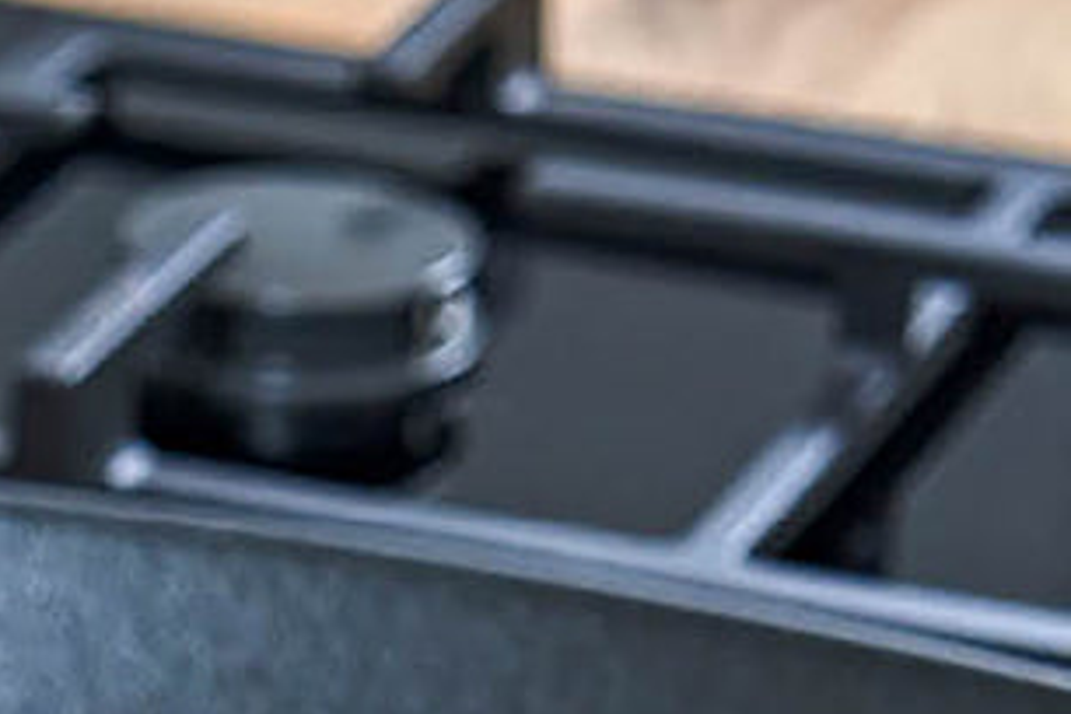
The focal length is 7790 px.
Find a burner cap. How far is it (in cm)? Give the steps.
Location: (316, 313)
Edges: (124, 250), (477, 362)
Apparent size = √((477 - 124)² + (362 - 250)²) = 370 px
Real size ≈ 6.9 cm
Distance from the camera = focal length · real size / apparent size = 7790 · 6.9 / 370 = 145.3 cm
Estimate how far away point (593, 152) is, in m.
1.54
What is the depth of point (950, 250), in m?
1.45
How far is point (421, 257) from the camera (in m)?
1.46
